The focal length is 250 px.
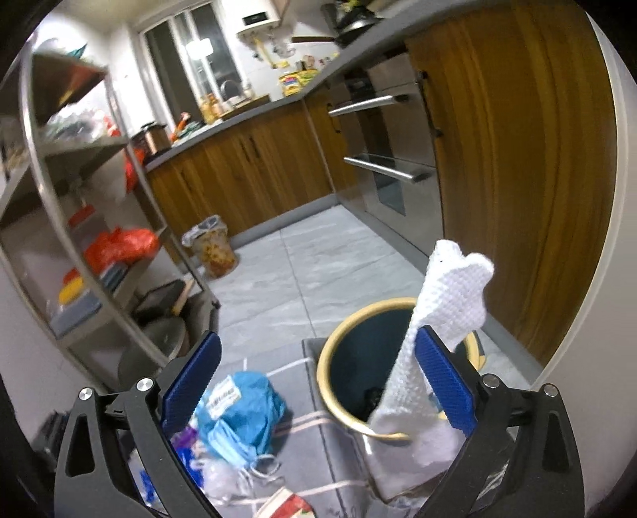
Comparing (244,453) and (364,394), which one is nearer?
(244,453)

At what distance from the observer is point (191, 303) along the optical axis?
100.2cm

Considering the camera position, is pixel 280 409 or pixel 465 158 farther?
pixel 465 158

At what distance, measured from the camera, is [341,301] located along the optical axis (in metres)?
0.891

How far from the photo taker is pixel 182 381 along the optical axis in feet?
0.224

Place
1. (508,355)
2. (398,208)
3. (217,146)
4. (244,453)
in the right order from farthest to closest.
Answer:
(217,146), (398,208), (508,355), (244,453)

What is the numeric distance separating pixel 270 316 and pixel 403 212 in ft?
2.076

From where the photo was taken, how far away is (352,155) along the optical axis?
1.003 m

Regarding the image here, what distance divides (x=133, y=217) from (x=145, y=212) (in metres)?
0.145

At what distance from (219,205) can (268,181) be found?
35.1 centimetres

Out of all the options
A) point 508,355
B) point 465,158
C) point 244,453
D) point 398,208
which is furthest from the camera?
point 398,208

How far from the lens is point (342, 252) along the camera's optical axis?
116.2 cm

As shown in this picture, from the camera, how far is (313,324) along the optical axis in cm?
83.8

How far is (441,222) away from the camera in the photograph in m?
0.591

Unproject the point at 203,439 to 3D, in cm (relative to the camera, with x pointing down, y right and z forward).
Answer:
(31.4, -20.2, 30.9)

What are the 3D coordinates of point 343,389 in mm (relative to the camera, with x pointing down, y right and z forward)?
(245, 47, 417)

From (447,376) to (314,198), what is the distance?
1.586m

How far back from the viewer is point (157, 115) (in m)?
1.481

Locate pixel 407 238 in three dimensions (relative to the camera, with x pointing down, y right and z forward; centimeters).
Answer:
(-7.6, 32.1, 84.2)

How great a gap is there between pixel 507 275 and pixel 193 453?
700 mm

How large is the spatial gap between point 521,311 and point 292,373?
48.9 cm

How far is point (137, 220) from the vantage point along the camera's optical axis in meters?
1.218

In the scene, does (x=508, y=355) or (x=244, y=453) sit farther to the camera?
(x=508, y=355)
